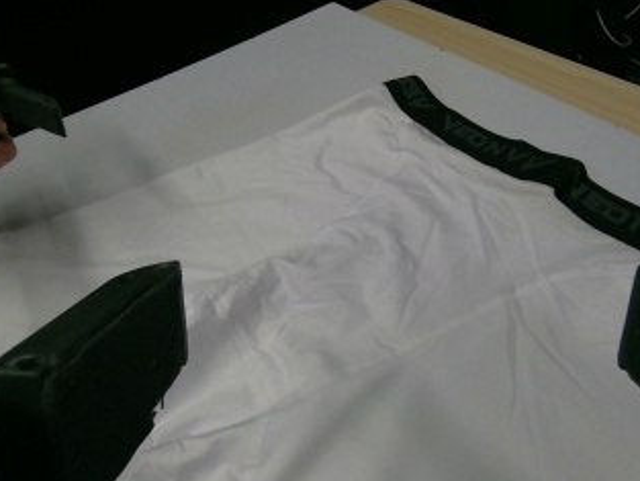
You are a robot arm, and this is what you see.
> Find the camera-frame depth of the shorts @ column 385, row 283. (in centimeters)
It's 27.1 centimeters away.
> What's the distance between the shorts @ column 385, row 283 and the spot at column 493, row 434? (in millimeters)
About 103 millimeters.
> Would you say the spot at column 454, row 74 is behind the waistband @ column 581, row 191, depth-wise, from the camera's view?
Yep.
